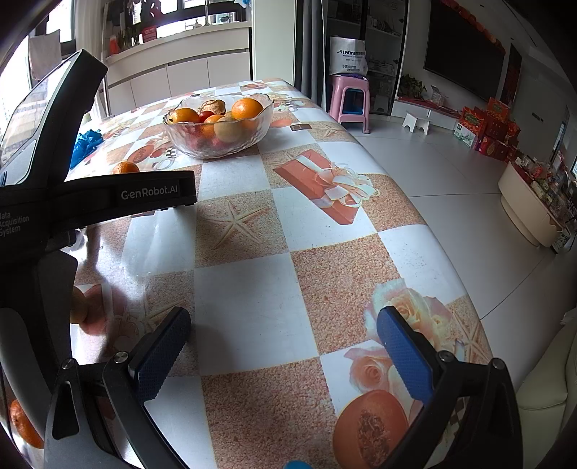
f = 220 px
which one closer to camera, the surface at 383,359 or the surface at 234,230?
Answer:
The surface at 383,359
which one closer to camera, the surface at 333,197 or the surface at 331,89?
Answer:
The surface at 333,197
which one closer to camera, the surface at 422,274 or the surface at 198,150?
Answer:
The surface at 422,274
